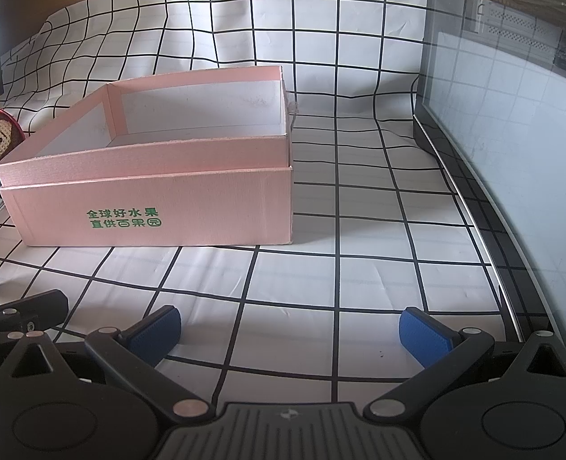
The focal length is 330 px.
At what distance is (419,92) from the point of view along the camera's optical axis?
0.318 meters

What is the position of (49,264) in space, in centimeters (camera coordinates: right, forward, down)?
(-15.8, 19.0, 2.3)

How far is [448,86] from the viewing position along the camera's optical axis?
246 millimetres

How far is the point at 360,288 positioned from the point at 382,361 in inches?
1.76

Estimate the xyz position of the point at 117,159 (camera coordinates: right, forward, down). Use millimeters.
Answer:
(-89, 165, -38)

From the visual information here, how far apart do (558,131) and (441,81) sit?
0.578 ft

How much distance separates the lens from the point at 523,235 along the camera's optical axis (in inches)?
5.44

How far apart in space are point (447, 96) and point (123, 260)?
10.86 inches

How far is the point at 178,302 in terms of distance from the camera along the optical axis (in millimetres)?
169

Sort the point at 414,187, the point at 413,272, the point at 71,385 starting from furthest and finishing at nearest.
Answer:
1. the point at 414,187
2. the point at 413,272
3. the point at 71,385

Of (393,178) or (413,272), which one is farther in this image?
(393,178)

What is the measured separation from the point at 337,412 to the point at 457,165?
0.220m

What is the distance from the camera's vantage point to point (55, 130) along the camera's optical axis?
23.0cm

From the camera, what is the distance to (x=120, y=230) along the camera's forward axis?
19.3cm

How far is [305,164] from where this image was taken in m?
0.282

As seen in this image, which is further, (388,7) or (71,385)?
(388,7)

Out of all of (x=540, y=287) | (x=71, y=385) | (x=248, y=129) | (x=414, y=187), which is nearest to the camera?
(x=71, y=385)

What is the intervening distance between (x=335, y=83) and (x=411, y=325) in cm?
30.3

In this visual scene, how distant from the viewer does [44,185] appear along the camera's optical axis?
0.557 ft

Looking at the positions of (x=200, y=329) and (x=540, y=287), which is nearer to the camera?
(x=540, y=287)

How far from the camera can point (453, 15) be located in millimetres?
217

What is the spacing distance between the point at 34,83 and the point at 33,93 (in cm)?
1.9

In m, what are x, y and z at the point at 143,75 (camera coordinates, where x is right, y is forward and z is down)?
(-0.180, 0.378, -0.197)
